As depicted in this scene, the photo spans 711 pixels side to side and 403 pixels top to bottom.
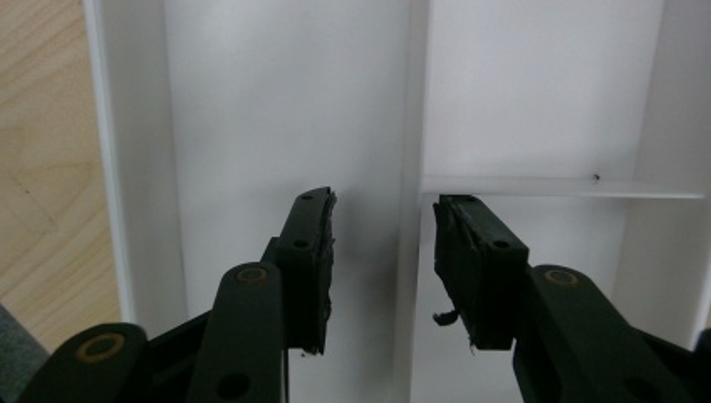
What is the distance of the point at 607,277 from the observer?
0.133 m

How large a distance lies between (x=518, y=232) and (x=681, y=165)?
52 millimetres

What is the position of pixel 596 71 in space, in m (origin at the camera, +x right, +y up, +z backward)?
(0.076, 0.041, -0.113)

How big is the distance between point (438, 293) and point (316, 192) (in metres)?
0.061

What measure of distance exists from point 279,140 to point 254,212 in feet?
0.086

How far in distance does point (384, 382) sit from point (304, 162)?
0.089 m

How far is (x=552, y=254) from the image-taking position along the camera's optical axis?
0.130m

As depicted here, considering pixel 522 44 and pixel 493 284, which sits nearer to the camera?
pixel 493 284

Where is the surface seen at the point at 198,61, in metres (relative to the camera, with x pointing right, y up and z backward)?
(-0.048, 0.043, -0.112)

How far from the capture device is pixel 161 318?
0.120 metres

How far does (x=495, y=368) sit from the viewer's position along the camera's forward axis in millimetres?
137

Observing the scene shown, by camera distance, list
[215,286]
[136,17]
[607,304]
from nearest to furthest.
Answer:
[607,304], [136,17], [215,286]

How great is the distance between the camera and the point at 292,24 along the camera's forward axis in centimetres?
10.9

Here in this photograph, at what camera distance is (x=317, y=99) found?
0.378ft

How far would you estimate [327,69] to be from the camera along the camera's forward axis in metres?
0.112

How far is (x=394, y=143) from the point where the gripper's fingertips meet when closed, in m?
0.026

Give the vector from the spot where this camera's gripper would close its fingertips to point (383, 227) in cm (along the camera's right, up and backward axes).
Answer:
(-0.1, -0.3, -1.3)

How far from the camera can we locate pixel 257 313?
0.061 meters

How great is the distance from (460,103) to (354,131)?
35 millimetres

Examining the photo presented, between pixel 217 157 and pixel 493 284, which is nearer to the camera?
pixel 493 284

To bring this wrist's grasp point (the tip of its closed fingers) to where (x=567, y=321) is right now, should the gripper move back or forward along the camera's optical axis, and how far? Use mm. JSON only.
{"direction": "back", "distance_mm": 54}

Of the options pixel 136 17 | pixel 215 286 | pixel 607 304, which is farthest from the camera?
pixel 215 286

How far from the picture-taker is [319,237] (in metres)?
0.080

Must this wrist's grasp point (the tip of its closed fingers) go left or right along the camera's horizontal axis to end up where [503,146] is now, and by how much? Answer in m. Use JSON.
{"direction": "right", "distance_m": 0.039}

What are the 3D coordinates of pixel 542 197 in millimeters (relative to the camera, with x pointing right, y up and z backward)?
(65, 1, -124)

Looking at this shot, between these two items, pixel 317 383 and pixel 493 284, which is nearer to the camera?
pixel 493 284

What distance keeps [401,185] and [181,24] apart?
8.4 cm
